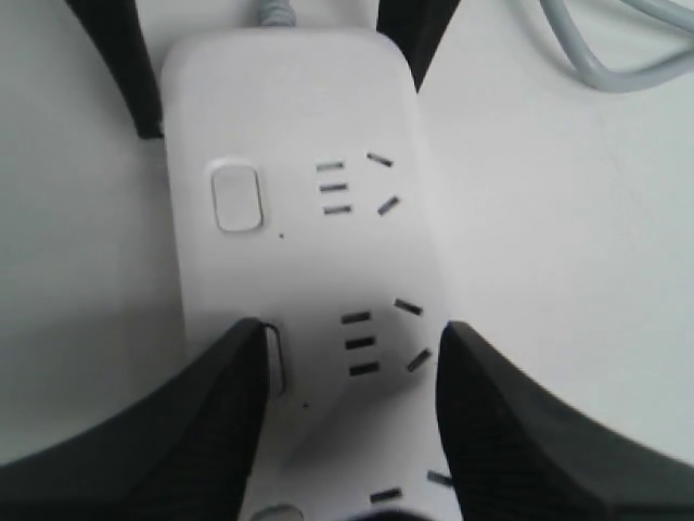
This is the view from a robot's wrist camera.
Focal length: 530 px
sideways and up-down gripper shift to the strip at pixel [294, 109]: 1.5 cm to the left / 5.6 cm up
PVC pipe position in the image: Not in frame
